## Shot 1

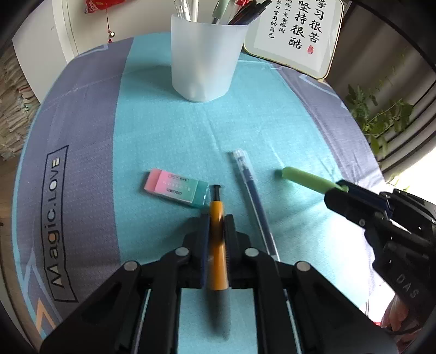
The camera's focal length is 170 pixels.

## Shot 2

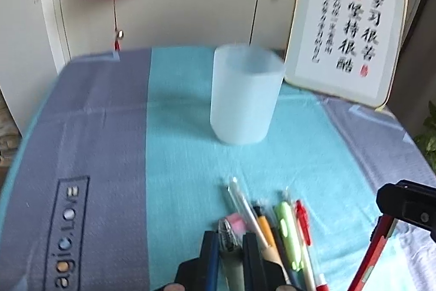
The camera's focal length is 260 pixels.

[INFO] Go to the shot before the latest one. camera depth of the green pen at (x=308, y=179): 5.0 inches
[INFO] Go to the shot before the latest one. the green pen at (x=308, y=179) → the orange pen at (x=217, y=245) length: 3.6 inches
